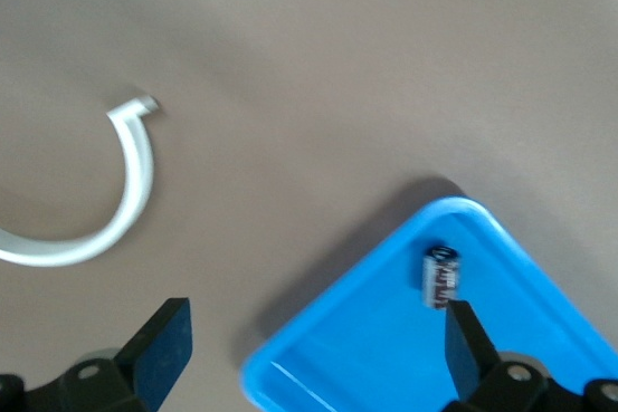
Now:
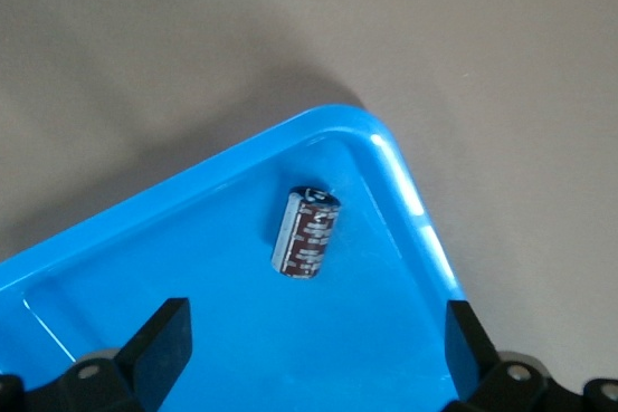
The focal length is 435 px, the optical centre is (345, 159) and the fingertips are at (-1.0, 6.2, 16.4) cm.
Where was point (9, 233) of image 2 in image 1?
[257, 327]
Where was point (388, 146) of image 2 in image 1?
[484, 215]
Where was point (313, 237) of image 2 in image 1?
[447, 281]
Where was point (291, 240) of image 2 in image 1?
[432, 286]
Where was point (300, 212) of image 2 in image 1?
[434, 268]
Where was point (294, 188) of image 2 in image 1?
[425, 251]
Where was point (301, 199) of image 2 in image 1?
[432, 259]
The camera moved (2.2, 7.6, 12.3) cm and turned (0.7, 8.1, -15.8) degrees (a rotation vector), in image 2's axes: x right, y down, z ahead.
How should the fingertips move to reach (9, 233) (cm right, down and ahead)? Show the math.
In image 1: (257, 327)
Lens distortion: small
Corrected for the turn = (257, 327) rotated by (-0.7, -8.1, 15.8) degrees = (144, 301)
Shift in x = 144 - 9 = 135 px
Pixels from centre = 144 - 345 = -201 px
Depth = (focal length * move right - pixels from centre * move ahead) / shift = (435 * 2.2 - (-201) * 12.3) / 135 = (957 - (-2472.3)) / 135 = 3429.3 / 135 = 25.4 cm
Right of the camera ~ -19.9 cm
Down from the camera ~ 4.4 cm
From the fingertips = (right, down, depth) - fingertips = (-19.9, 4.4, 25.4) - (-1.0, 6.2, 16.4) = (-18.9, -1.8, 9.0) cm
Between the fingers? no
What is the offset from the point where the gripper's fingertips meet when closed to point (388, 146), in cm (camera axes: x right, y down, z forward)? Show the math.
In image 1: (484, 215)
Lens distortion: small
Corrected for the turn = (484, 215) rotated by (-0.7, -8.1, 15.8) degrees = (399, 245)
Shift in y = 245 - 146 = 99 px
Pixels from centre = 245 - 159 = 86 px
Depth = (focal length * move down - pixels from centre * move ahead) / shift = (435 * 7.6 - 86 * 12.3) / 99 = (3306 - 1057.8) / 99 = 2248.2 / 99 = 22.7 cm
Right of the camera = (x - centre x) * depth / focal length = (388 - 345) * 22.7 / 435 = 2.2 cm
Down from the camera = (y - centre y) * depth / focal length = (146 - 159) * 22.7 / 435 = -0.7 cm
From the fingertips = (right, down, depth) - fingertips = (2.2, -0.7, 22.7) - (-1.0, 6.2, 16.4) = (3.2, -6.9, 6.3) cm
Between the fingers? no
